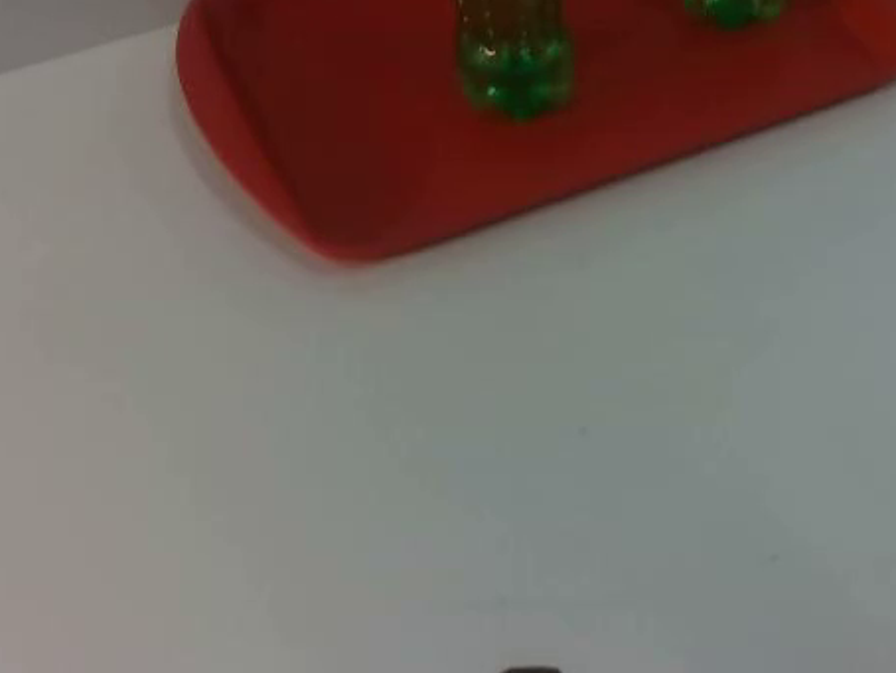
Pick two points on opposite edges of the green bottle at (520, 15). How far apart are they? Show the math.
Actual span: about 5.1 cm
Endpoints: (459, 22), (561, 12)
Span in the image = sqrt((561 - 459)^2 + (22 - 12)^2) = 102 px
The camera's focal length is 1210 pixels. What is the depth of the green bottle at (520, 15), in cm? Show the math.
Distance from the camera = focal length * actual span / span in the image = 1210 * 5.1 / 102 = 60.5 cm
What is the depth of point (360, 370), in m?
0.531
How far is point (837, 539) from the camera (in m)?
0.468
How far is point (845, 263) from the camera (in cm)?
56.4
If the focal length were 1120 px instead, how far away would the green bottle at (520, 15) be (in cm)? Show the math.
Distance from the camera = focal length * actual span / span in the image = 1120 * 5.1 / 102 = 56.0 cm
